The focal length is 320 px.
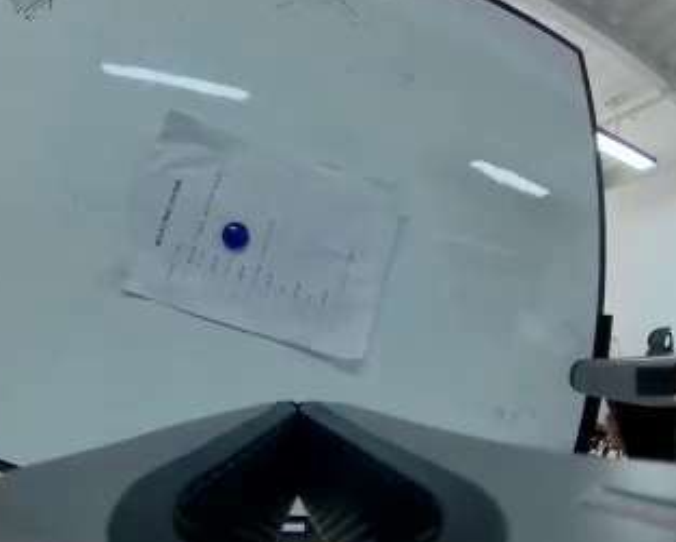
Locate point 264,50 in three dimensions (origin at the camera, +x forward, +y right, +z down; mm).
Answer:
(346, -85, -277)

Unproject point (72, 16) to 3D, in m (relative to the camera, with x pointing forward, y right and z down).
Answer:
(0.264, -0.345, -0.338)

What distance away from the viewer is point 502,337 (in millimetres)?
453

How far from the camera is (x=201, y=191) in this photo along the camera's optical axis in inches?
12.98

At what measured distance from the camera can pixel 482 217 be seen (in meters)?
0.440

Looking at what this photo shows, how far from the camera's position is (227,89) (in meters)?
0.334

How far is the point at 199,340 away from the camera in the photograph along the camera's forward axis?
333mm

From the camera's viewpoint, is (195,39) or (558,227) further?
(558,227)

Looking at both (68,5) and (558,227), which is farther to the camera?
(558,227)

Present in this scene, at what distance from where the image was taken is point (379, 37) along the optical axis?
1.290 feet

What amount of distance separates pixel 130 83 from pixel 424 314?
462 millimetres

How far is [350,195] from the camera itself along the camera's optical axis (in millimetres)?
381

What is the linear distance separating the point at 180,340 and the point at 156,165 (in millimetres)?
198

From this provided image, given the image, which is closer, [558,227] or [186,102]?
[186,102]

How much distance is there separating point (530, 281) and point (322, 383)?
0.335 m

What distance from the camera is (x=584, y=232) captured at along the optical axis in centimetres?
51.1

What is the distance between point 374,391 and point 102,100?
1.587ft

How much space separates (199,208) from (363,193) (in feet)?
0.634

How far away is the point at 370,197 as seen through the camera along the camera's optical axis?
0.389 metres

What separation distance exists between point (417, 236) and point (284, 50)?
292 mm

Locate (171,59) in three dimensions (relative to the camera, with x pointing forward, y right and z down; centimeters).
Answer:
(31.1, -19.6, -25.8)
